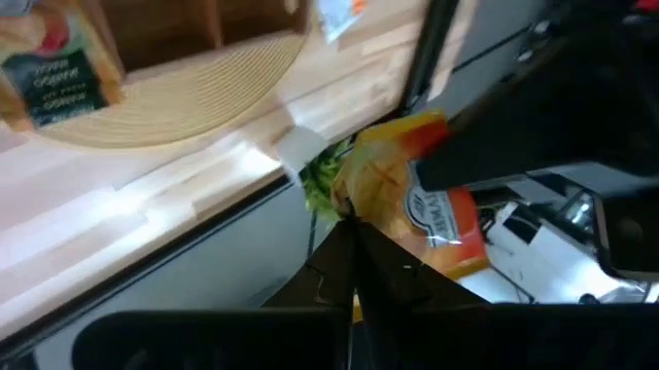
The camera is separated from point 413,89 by 65.5 cm.
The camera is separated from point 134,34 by 26.0 cm.
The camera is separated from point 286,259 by 291.1 cm.
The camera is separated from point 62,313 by 38.2 cm.
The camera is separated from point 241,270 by 245.2 cm.
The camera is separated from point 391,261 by 7.8 cm.
